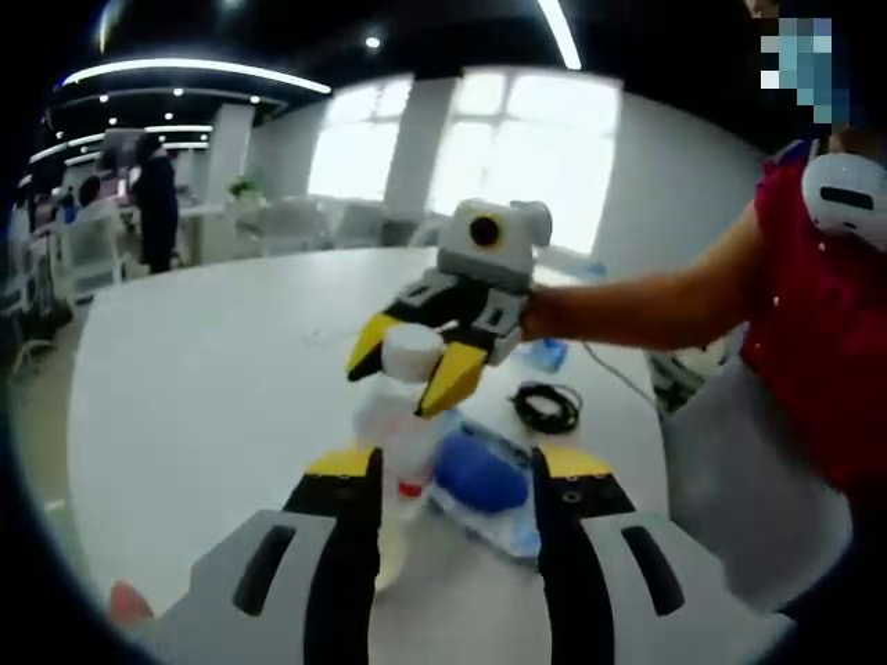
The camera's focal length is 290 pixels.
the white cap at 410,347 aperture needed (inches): 1
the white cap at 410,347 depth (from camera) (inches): 6
